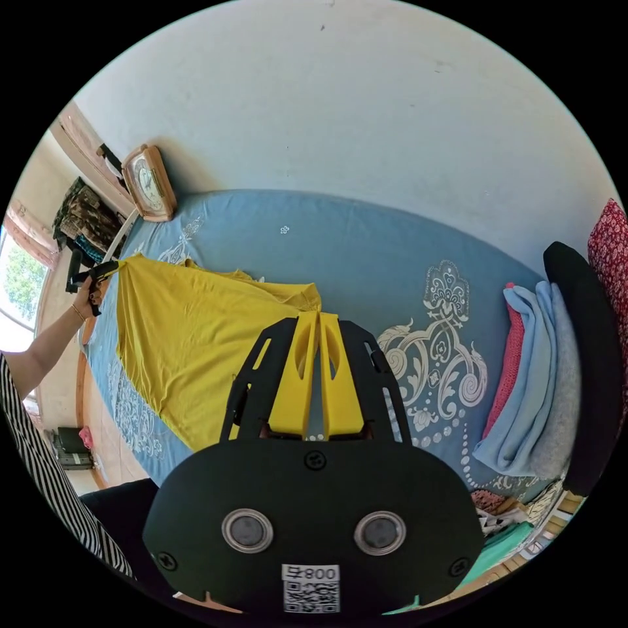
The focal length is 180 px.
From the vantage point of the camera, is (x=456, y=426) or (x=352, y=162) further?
(x=352, y=162)

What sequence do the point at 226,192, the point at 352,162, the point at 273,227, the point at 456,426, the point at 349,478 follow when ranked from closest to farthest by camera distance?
the point at 349,478
the point at 456,426
the point at 352,162
the point at 273,227
the point at 226,192

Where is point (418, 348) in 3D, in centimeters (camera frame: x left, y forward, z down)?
(-19.6, 31.5, 5.5)

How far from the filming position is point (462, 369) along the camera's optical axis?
0.286 metres

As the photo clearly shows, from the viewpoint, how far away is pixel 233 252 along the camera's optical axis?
45.4cm

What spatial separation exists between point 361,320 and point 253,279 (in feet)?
0.876

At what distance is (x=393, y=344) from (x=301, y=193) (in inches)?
19.26

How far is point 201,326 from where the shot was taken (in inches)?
15.60

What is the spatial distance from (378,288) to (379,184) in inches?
10.80

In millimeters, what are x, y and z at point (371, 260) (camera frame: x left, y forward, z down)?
(-119, 377, -127)

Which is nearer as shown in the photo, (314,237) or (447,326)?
(447,326)

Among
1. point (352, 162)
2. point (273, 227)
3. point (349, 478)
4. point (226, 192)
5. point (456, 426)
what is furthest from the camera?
point (226, 192)

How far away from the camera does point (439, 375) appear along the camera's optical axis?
294 mm

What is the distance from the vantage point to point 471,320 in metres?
0.306

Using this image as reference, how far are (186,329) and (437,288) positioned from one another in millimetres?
598

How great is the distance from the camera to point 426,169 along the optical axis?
275 millimetres

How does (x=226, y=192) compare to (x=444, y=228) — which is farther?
(x=226, y=192)

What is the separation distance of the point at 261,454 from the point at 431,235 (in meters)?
0.506

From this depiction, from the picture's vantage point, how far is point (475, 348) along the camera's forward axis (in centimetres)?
29.0

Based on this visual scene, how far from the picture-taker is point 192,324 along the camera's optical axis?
0.401m

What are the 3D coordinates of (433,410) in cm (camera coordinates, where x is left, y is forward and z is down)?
(-22.0, 27.7, 17.2)

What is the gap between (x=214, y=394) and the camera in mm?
350

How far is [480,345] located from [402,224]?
0.334 meters
